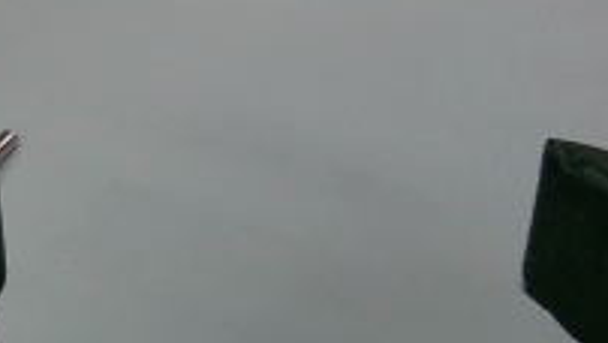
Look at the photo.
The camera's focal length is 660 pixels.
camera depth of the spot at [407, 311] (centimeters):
18.4
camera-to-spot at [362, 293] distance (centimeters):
18.5
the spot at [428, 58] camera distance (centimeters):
24.9
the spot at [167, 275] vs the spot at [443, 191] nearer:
spot at [167, 275]
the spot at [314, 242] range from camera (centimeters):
19.1
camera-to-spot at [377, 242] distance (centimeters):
19.6
